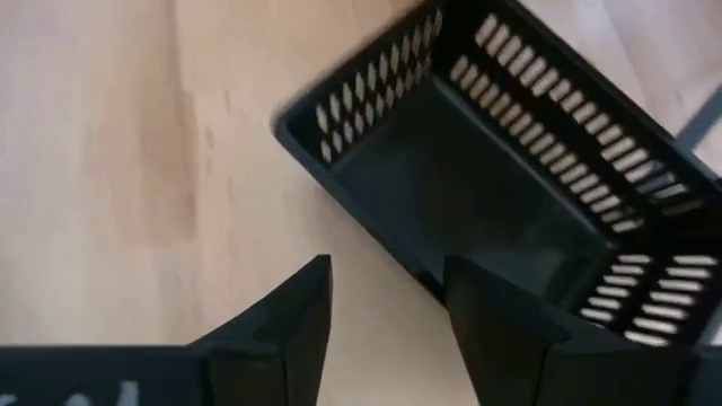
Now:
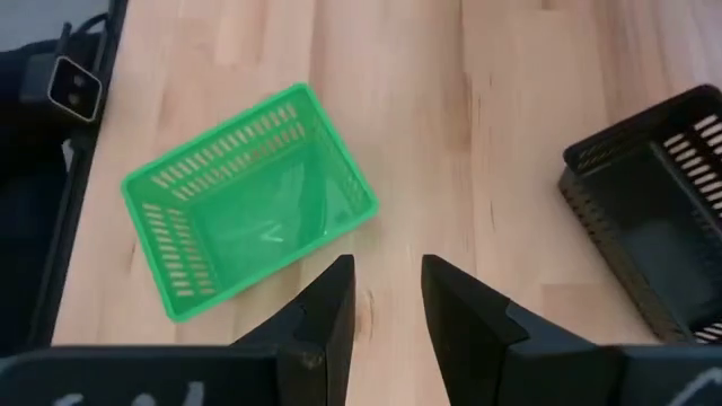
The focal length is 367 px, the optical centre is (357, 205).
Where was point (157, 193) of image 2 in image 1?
out of view
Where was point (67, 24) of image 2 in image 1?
out of view
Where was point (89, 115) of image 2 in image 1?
out of view
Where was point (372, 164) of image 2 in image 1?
out of view
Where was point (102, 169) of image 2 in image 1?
out of view
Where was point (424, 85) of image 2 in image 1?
[105, 122]
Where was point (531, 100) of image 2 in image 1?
hidden
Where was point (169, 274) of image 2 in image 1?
out of view
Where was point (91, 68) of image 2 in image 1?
out of view
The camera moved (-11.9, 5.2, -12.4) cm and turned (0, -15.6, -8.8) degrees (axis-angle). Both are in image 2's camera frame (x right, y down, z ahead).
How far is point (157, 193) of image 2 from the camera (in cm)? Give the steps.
Match in image 1: out of view, so can't triangulate
Estimated depth ≈ 27.7 cm
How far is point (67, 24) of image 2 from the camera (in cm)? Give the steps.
Match in image 1: out of view, so can't triangulate
Estimated depth ≈ 32.8 cm
